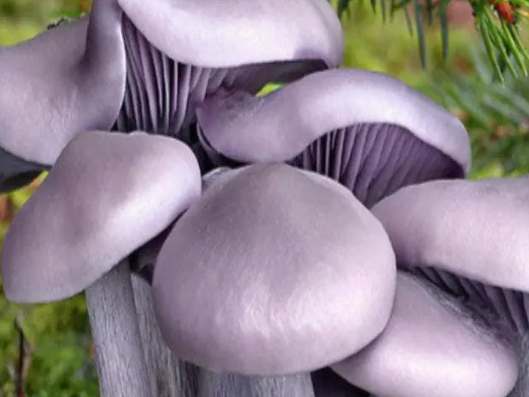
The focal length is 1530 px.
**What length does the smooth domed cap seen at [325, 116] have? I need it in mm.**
42

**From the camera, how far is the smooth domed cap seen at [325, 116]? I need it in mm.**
251

